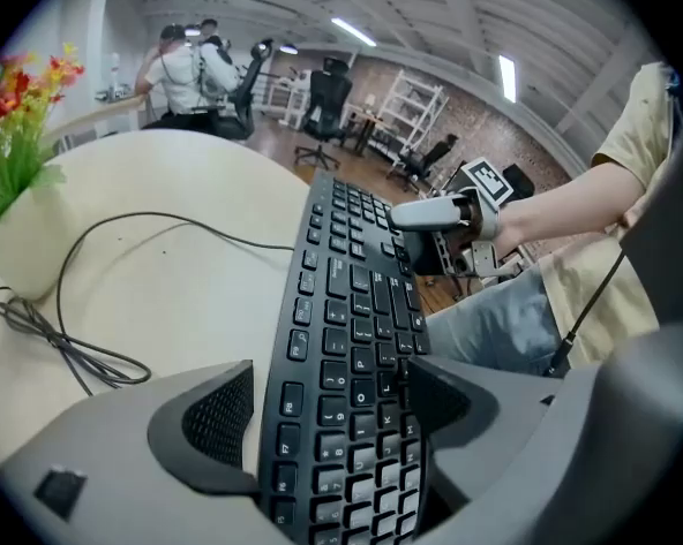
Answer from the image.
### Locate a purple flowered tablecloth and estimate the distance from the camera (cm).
I can't answer that: there isn't a purple flowered tablecloth in the photo.

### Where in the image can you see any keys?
column 357, row 328

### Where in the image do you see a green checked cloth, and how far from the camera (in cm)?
I don't see the green checked cloth anywhere in the frame.

